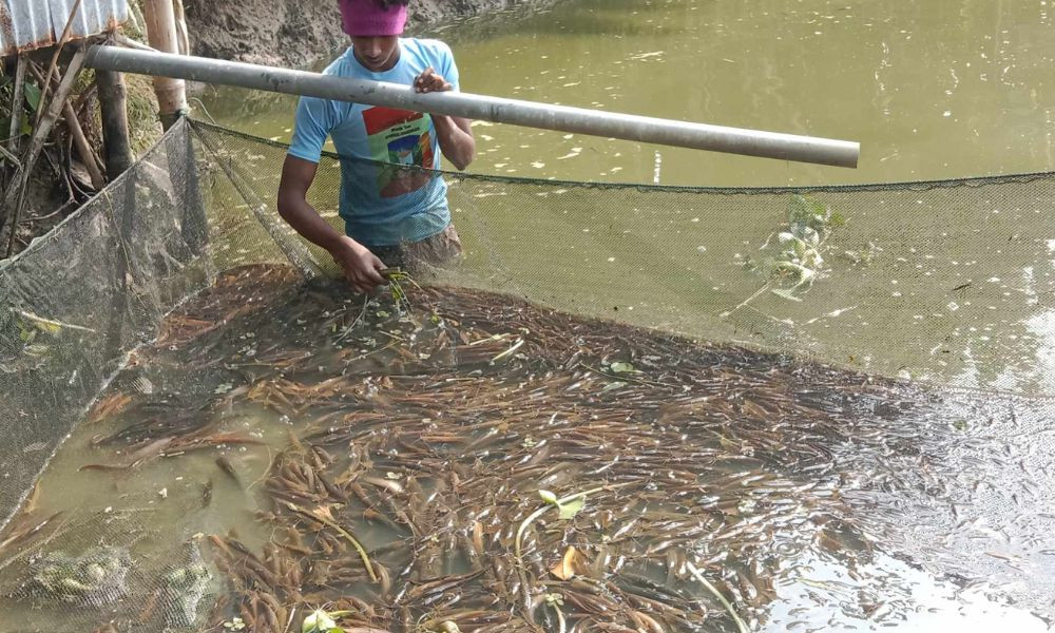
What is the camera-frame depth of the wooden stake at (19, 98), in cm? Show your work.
Opposite edges: (23, 54), (11, 152)
Real size across the view: about 32.8 cm
Size in the image = sqrt((23 - 11)^2 + (152 - 54)^2) = 99 px
Focal length: about 1000 px
Depth = focal length * real size / size in the image = 1000 * 32.8 / 99 = 331.3 cm
